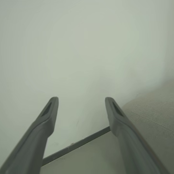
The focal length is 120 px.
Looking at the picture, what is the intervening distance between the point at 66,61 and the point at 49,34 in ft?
0.515

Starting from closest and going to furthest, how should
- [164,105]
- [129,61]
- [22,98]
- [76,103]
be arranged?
[164,105] → [22,98] → [76,103] → [129,61]

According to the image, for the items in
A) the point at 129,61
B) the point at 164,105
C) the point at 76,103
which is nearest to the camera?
the point at 164,105

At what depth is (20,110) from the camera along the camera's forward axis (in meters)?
0.581

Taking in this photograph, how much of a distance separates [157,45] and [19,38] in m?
0.998

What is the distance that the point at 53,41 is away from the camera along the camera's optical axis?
1.957ft

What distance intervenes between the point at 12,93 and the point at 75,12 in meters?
0.520

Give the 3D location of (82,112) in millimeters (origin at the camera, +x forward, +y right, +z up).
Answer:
(760, -30, -171)

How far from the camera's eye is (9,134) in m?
0.574

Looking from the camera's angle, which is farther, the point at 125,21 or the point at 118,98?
the point at 118,98

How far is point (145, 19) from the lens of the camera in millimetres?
834

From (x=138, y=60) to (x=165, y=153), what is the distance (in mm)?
678

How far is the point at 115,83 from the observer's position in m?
0.842

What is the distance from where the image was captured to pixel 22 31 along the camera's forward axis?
527mm

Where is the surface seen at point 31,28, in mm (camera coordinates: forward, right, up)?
(541, -259, 274)

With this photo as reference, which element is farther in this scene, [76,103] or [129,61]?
[129,61]

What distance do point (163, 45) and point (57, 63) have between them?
0.917 meters

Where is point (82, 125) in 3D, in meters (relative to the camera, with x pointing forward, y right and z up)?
(0.782, -0.028, -0.264)

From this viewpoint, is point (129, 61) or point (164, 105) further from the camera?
point (129, 61)

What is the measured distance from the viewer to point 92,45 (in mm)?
697

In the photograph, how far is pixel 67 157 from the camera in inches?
28.50

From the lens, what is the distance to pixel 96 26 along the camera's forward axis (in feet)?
2.241

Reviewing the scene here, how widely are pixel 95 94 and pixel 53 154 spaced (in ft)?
1.554
